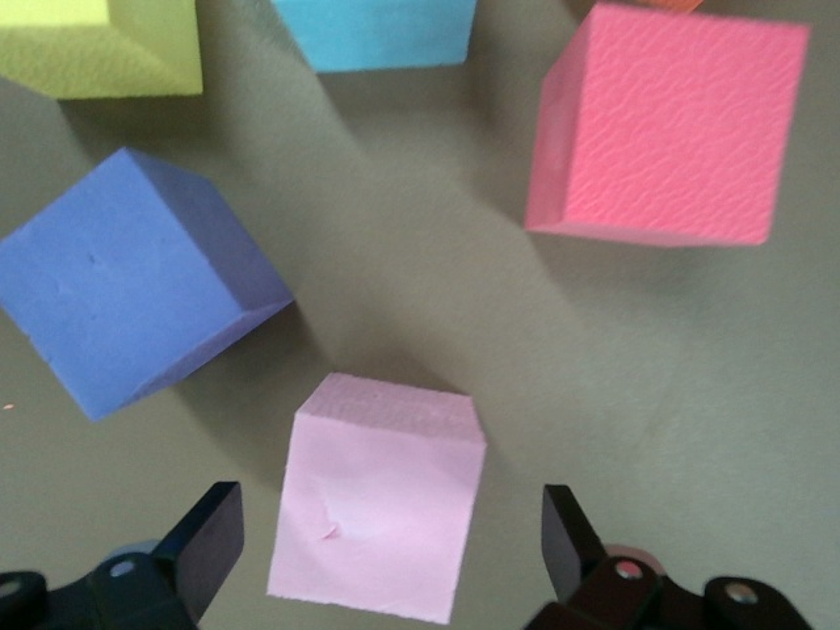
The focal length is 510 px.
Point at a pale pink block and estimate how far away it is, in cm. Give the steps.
Pixel: (386, 458)
Edge pixels: (285, 481), (471, 513)
Apparent size = √((471 - 285)² + (513 - 481)²) = 189 px
Physical size ≈ 5.9 cm
Depth = focal length × physical size / apparent size = 510 × 5.9 / 189 = 15.9 cm
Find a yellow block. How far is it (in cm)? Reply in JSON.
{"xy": [68, 49], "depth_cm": 15.6}
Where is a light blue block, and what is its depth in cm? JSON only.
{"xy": [135, 278], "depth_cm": 15.0}
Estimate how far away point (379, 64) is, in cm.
19.4
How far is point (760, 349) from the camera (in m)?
0.212
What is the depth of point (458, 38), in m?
0.174
